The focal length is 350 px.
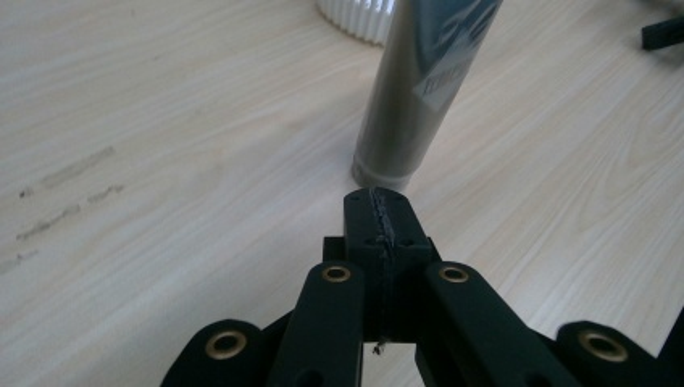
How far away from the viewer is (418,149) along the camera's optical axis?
0.612 feet

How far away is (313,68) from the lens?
260 millimetres

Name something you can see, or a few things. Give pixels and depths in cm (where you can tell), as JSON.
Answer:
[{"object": "white slotted plastic basket", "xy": [360, 15]}, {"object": "grey-green squeeze tube", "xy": [423, 89], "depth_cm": 15.4}]

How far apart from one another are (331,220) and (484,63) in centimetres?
19.6

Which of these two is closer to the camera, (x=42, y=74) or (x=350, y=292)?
(x=350, y=292)

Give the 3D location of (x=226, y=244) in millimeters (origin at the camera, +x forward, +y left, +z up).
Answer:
(189, 62, -27)

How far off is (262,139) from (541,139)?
20.2cm

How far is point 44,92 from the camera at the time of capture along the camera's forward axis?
21.8 centimetres

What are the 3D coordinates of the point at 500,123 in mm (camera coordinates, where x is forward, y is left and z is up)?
(260, -118, 53)

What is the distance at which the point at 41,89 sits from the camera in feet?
0.717

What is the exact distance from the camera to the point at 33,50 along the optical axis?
0.762ft

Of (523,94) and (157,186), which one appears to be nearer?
(157,186)

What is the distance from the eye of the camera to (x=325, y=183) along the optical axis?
21.5cm

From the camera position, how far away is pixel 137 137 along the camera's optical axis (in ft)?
0.693

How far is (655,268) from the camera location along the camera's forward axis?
8.61 inches

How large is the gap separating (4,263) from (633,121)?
16.79 inches

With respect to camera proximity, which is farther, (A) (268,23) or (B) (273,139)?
(A) (268,23)
